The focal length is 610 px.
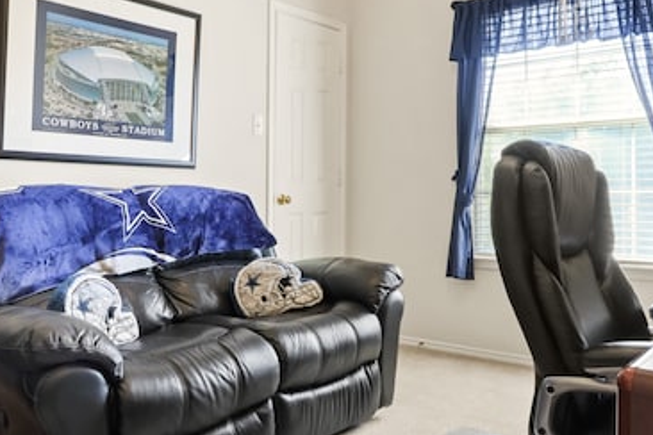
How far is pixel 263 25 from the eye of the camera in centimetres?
379

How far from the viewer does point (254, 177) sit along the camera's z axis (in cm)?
377

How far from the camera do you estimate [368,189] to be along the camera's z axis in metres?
4.41

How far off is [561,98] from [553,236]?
243cm

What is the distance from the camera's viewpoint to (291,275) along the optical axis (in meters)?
2.83

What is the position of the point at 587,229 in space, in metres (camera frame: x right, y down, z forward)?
(0.73, 0.03, 1.70)

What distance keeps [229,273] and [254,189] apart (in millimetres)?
922

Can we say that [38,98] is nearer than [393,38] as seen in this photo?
Yes

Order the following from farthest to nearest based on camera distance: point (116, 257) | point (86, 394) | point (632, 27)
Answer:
point (632, 27)
point (116, 257)
point (86, 394)

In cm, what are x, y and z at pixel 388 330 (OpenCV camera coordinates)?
(28, 51, 277)

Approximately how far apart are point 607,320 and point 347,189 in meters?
2.95

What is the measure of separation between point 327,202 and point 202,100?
1253 millimetres

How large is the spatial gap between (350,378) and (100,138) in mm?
1642

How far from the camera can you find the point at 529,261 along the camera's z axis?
1443mm

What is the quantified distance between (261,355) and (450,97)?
2451mm

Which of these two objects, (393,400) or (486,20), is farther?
(486,20)

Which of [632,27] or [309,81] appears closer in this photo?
[632,27]

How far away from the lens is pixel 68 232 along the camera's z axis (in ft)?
8.17

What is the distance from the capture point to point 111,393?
1.78m

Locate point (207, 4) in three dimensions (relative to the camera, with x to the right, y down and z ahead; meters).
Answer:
(-0.68, -1.23, 3.45)

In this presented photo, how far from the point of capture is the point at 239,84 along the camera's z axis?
3669 millimetres

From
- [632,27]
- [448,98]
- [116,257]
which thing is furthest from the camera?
[448,98]

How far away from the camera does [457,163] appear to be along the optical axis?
3.95 m
